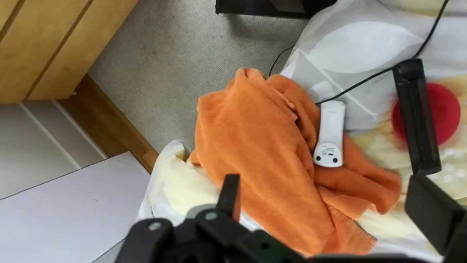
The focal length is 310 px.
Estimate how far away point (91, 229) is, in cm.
117.9
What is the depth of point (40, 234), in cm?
103.1
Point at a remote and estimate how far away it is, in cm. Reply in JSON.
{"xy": [330, 131], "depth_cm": 61.2}
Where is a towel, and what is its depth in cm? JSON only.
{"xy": [262, 143], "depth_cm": 59.7}
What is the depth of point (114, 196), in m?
1.365
